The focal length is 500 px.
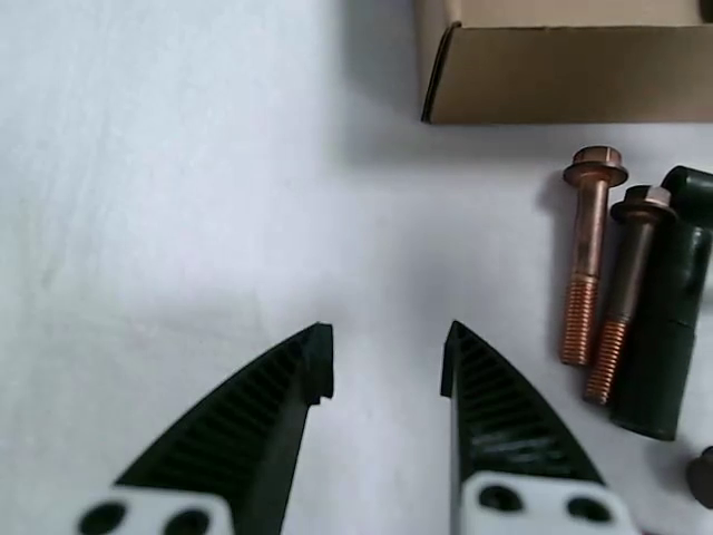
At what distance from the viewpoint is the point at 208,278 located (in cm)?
17.8

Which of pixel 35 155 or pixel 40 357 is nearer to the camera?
pixel 40 357

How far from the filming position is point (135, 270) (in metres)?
0.179

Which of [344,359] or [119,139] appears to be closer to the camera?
[344,359]

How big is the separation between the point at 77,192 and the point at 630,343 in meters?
0.201

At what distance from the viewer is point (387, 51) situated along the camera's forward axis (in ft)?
0.679

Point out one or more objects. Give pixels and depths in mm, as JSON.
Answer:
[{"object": "sleeve", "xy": [666, 334], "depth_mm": 158}]

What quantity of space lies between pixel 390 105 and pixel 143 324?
0.406 feet

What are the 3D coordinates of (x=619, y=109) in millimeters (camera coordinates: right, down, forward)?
(97, -58, 186)

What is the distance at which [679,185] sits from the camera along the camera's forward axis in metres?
0.172

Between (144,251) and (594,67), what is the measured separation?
165mm

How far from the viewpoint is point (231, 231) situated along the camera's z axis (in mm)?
184

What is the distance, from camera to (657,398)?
0.153 m

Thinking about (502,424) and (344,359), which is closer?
(502,424)

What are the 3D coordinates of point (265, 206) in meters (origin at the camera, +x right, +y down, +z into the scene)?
(-0.034, -0.022, 0.187)

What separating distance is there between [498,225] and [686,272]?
0.061 meters

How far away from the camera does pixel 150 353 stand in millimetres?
171

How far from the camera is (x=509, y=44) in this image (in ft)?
0.500
